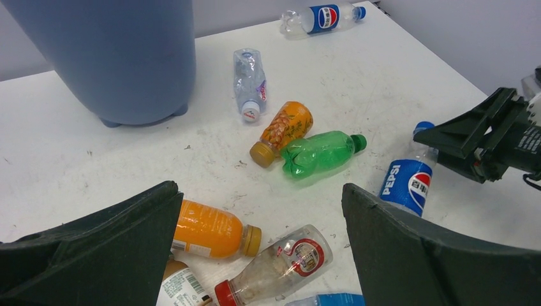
Look at the orange bottle at pixel x=213, y=235: is the blue-capped bottle at pixel x=408, y=178 to its left or its right in the photo? -> right
Which direction, right or left, takes the gripper closer to the green bottle at pixel x=314, y=154? -> right
Is it left or right that the green cap at pixel x=359, y=140 needs to move in order to be horizontally centred in the image? -> left
vertically in the picture, does the blue-capped bottle at pixel x=408, y=178 go down or up to reach the orange bottle at pixel x=213, y=235? -> down
Take the green cap at pixel x=359, y=140 as the reference point: in the frame, is the orange bottle at pixel x=213, y=235 up or down from it? -> down
Compared with the orange bottle at pixel x=213, y=235, is the green bottle at pixel x=314, y=154 down or up in the picture? -> up
